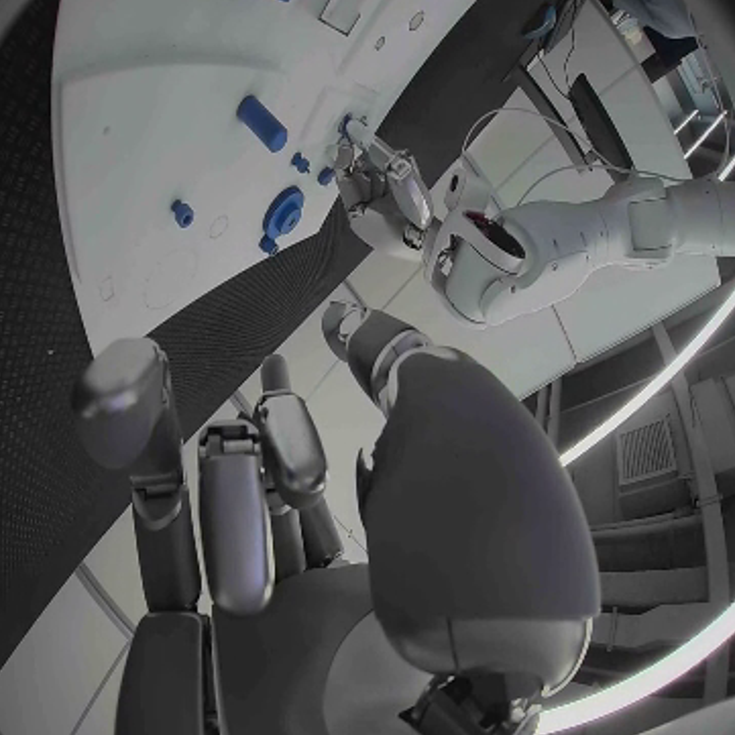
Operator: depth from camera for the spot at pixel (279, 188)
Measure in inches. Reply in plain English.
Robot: Approximately 10.9 inches.
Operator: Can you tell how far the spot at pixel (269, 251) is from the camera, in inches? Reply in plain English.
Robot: The spot at pixel (269, 251) sits about 13.1 inches away.
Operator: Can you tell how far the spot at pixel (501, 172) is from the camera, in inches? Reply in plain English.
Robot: 48.5 inches or so.
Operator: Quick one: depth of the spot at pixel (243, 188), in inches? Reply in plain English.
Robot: It's about 8.7 inches away.
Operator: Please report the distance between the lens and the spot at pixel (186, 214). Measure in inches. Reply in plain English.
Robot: About 6.0 inches.
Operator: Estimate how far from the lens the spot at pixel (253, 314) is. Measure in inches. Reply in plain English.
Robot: Maybe 20.7 inches.
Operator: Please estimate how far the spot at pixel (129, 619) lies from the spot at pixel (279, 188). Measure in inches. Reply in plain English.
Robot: About 59.9 inches.
